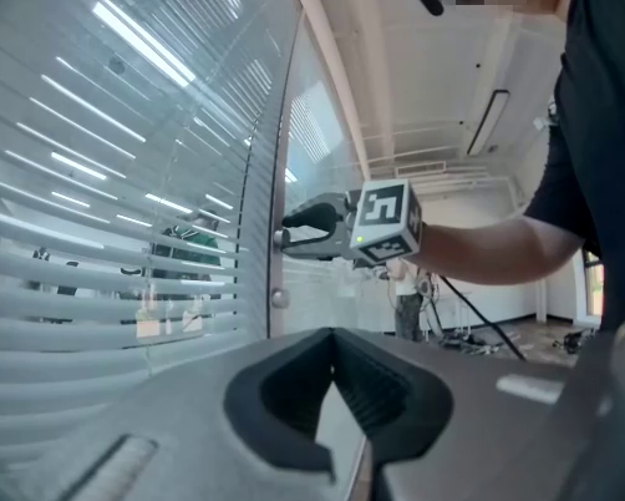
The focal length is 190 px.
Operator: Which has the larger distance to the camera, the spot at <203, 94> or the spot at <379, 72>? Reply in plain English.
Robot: The spot at <379, 72> is farther.
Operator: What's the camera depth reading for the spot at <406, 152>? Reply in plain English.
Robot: 2.65 metres or so.
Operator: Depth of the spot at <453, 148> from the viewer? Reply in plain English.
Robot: It's about 2.38 metres away.
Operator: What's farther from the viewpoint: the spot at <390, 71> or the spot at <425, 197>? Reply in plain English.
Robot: It would be the spot at <425, 197>.
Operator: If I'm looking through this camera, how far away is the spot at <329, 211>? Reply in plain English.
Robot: 0.28 metres or so.
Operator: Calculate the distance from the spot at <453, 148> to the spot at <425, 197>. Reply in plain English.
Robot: They're about 0.98 metres apart.
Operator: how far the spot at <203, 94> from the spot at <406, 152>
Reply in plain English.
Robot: ~3.31 metres
